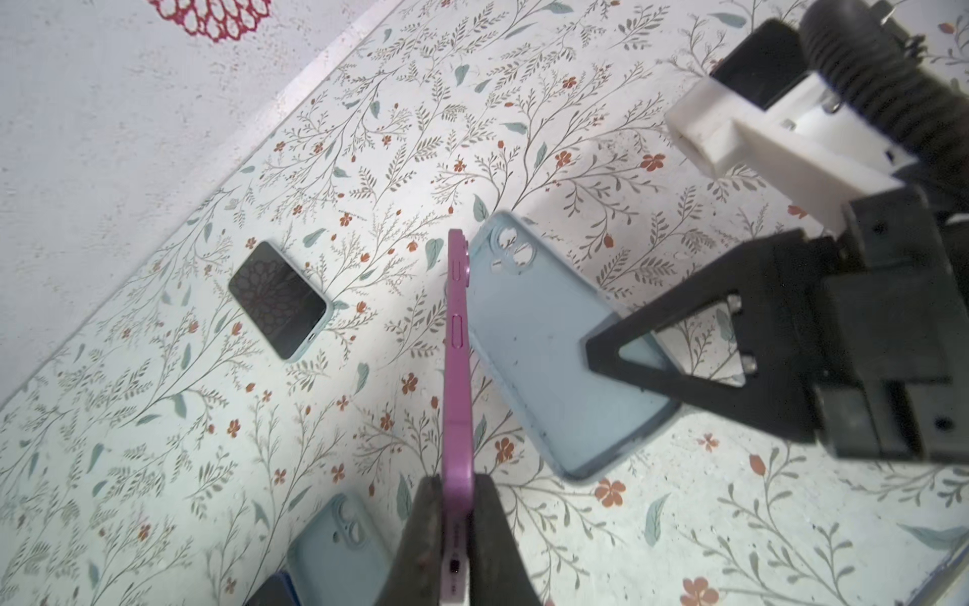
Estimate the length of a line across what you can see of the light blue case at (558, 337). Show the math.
Physical size ≈ 7.6 cm
Opposite edges: (496, 380), (610, 303)
Size in the image = √((610 - 496)² + (380 - 303)²) = 138 px
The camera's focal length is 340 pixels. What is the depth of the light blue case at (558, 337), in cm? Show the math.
Depth = focal length · physical size / size in the image = 340 · 7.6 / 138 = 18.7 cm
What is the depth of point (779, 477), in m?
0.20
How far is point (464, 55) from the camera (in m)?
0.42
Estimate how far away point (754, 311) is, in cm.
12.1
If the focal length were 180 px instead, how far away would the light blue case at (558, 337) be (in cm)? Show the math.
Depth = focal length · physical size / size in the image = 180 · 7.6 / 138 = 9.9 cm
